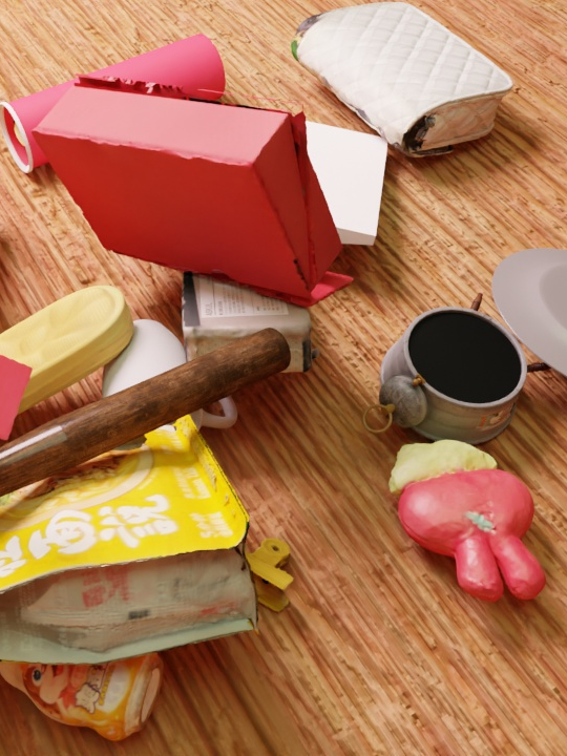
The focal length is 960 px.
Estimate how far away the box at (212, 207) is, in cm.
77.3
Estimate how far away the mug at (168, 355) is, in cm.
72.9
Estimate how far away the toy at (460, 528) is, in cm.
64.6
